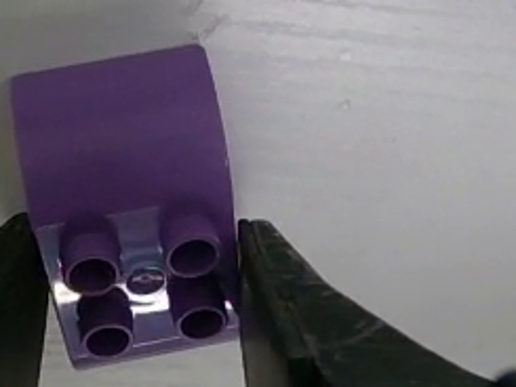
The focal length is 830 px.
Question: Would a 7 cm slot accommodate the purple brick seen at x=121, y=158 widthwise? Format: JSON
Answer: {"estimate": true}

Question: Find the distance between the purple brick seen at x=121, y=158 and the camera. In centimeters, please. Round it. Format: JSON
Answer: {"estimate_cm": 13}

